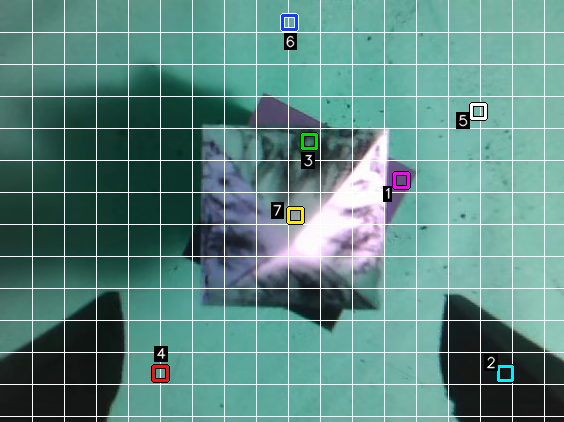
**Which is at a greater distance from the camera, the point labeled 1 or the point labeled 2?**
The point labeled 1

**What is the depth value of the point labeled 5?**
20.9 cm

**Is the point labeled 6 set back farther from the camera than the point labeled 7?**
Yes

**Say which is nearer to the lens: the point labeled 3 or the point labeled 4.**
The point labeled 3

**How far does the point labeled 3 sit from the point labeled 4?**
15.2 cm

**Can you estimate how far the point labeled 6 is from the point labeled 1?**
10.5 cm

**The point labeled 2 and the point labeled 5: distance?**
15.1 cm

